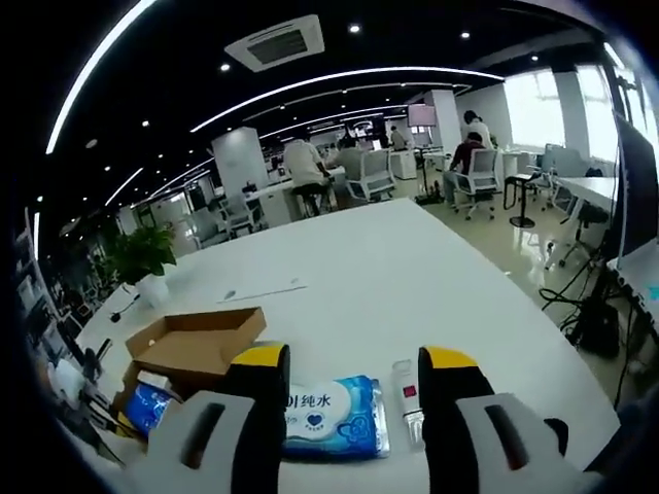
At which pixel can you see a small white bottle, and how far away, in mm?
[406, 394], 211 mm

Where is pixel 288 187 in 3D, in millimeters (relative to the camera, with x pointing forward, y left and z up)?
(3052, 838, 942)

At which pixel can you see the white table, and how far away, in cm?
[391,278], 48.9 cm

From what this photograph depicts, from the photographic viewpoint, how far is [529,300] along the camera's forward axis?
0.993ft

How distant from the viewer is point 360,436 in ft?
0.501

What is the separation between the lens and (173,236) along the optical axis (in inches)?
27.43

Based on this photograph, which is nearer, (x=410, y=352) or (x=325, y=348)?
(x=410, y=352)

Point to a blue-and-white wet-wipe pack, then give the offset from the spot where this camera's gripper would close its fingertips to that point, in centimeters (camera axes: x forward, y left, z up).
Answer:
(332,415), offset (4.3, 2.5, -10.6)

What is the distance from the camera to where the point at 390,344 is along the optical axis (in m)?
0.323

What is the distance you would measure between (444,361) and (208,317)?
0.439 m

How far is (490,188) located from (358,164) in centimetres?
170.7

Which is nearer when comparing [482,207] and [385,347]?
[385,347]

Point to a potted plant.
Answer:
[145,273]

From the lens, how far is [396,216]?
2.776 feet

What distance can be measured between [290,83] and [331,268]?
13.168ft

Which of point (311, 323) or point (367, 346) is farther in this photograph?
point (311, 323)

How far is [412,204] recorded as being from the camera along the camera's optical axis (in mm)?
952

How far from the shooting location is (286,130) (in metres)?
4.976

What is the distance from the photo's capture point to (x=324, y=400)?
18.6cm

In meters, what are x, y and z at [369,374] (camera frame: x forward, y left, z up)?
(0.282, -0.034, -0.179)

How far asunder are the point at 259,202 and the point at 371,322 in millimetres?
3308
